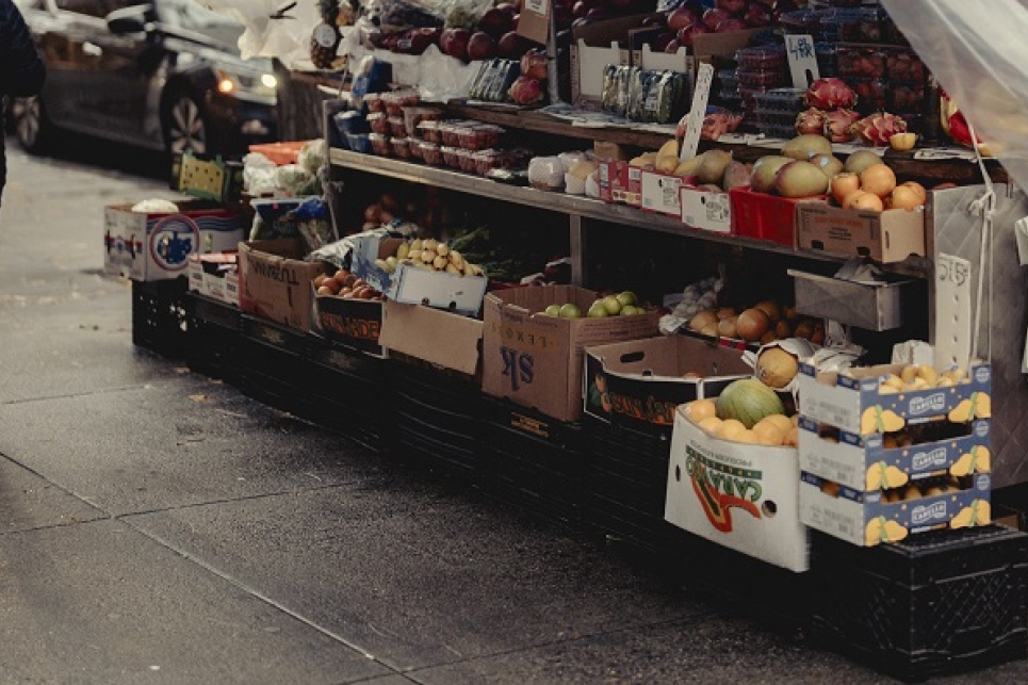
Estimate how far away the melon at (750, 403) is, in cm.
528.5
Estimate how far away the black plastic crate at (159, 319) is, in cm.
867.2
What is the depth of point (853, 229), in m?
5.344
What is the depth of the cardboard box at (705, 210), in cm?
596.1
